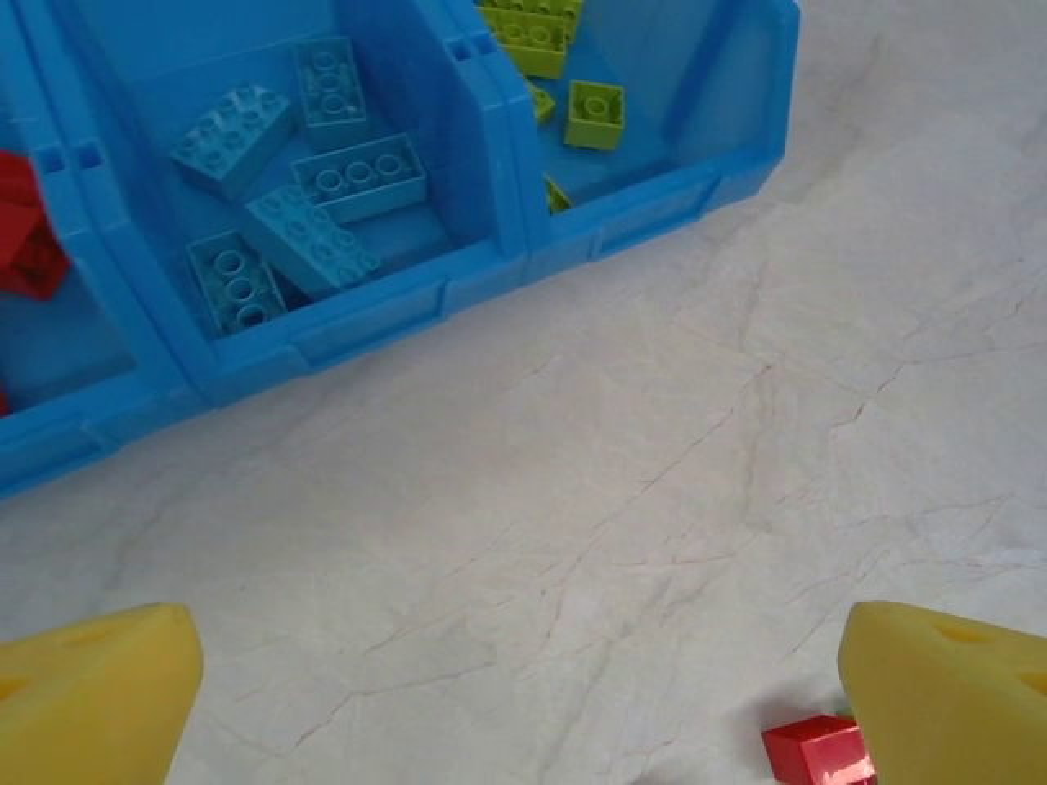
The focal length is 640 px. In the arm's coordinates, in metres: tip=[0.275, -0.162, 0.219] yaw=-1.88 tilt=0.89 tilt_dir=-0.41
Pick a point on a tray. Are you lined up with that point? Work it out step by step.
Tray: pixel (377, 319)
Where the gripper would land if lowered straight down: (457, 669)
Offset right in the picture: about -0.041 m
Offset up in the picture: about 0.141 m
Picture right, in the arm's axes = (cos(yaw), sin(yaw)) = (cos(-1.88), sin(-1.88)) = (-0.304, -0.953)
Picture up, in the arm's axes = (-sin(yaw), cos(yaw)) = (0.953, -0.304)
Move = offset right * picture right + offset up * picture up = -0.041 * (-0.304, -0.953) + 0.141 * (0.953, -0.304) = (0.147, -0.004) m
Target = tip + move = (0.275, -0.162) + (0.147, -0.004) = (0.422, -0.166) m
Distance to move = sqrt(0.147^2 + (-0.004)^2) = 0.147 m
Lined up (within 0.02 m)? 0.147 >= 0.02, so no
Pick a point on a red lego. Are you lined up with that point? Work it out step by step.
Red lego: pixel (818, 749)
Where the gripper would land if lowered straight down: (457, 669)
Offset right in the picture: about 0.143 m
Offset up in the picture: about -0.031 m
Picture right, in the arm's axes = (cos(yaw), sin(yaw)) = (cos(-1.88), sin(-1.88)) = (-0.304, -0.953)
Picture up, in the arm's axes = (-sin(yaw), cos(yaw)) = (0.953, -0.304)
Move = offset right * picture right + offset up * picture up = 0.143 * (-0.304, -0.953) + (-0.031) * (0.953, -0.304) = (-0.073, -0.127) m
Target = tip + move = (0.275, -0.162) + (-0.073, -0.127) = (0.202, -0.289) m
Distance to move = sqrt((-0.073)^2 + (-0.127)^2) = 0.146 m
Lined up (within 0.02 m)? 0.146 >= 0.02, so no
